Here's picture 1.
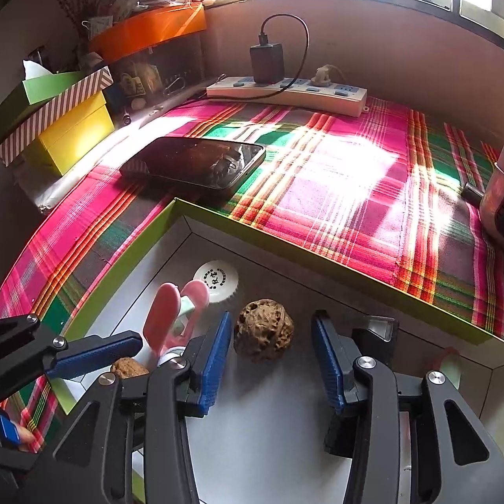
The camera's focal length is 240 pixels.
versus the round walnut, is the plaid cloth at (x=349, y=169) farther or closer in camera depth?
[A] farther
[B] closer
[A] farther
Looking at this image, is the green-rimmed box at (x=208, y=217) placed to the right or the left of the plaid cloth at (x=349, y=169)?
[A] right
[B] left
[B] left
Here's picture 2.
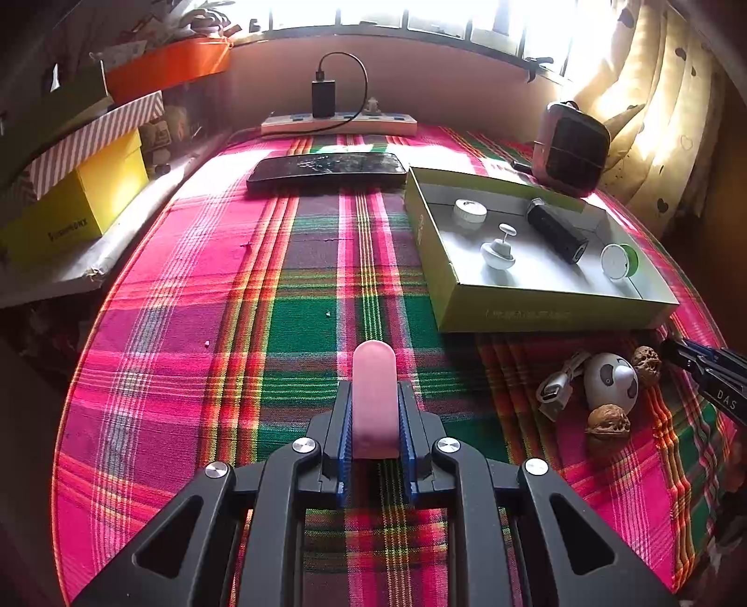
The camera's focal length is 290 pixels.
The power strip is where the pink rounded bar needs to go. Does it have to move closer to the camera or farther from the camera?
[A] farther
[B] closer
[A] farther
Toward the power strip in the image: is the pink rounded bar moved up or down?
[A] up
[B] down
[A] up
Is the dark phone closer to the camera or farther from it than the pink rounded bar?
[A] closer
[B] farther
[B] farther
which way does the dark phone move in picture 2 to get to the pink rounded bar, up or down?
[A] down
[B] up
[A] down
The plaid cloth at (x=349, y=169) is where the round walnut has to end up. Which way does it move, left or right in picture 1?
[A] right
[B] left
[A] right
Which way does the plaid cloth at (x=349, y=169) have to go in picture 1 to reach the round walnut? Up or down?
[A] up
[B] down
[B] down
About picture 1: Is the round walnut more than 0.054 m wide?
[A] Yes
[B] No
[B] No
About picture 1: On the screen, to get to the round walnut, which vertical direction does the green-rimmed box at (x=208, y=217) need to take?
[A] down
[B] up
[A] down
